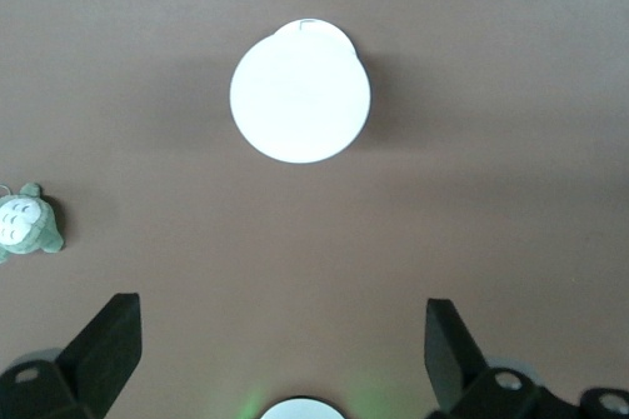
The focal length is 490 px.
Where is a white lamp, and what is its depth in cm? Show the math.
Position in the image: (300, 93)
Opposite edges: (237, 126), (360, 64)
Apparent size = sqrt((360 - 237)^2 + (126 - 64)^2) = 138 px
True size: about 11.7 cm
Distance from the camera = focal length * true size / apparent size = 490 * 11.7 / 138 = 41.5 cm
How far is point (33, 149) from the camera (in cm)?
65.1
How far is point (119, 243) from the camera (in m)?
0.67
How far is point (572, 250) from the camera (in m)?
0.65
